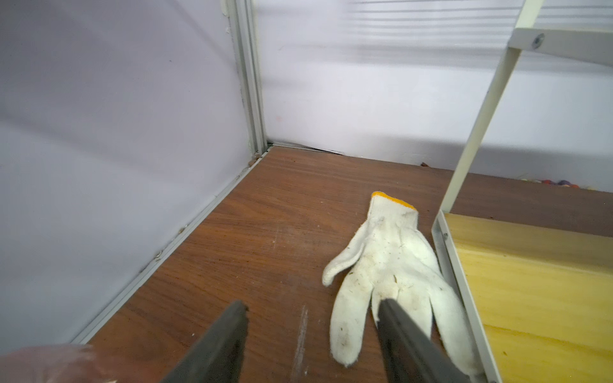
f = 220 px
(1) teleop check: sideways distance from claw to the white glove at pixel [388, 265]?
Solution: right 8.3 cm
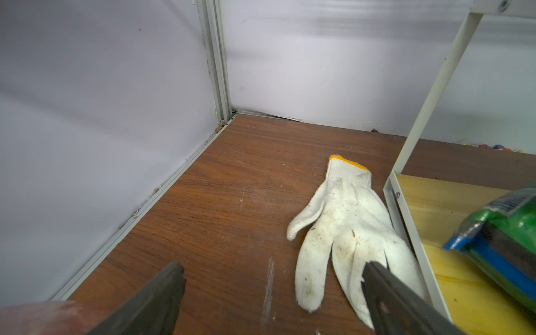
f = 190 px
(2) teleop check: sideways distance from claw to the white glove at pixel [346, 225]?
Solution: right 8.5 cm
